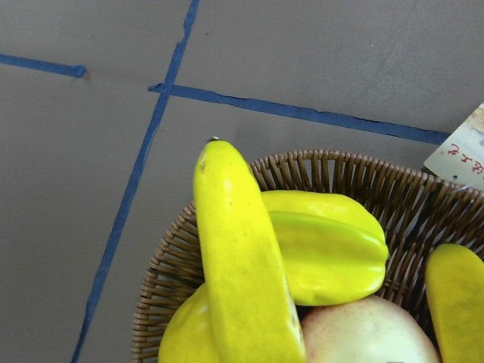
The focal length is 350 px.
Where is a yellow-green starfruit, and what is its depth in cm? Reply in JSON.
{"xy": [326, 241], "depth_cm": 19.0}
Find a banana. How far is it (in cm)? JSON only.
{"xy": [242, 256], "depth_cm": 15.3}
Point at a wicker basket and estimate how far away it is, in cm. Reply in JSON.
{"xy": [333, 169], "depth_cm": 23.1}
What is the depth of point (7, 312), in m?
0.297
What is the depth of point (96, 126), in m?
0.317
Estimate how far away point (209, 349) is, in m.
0.180
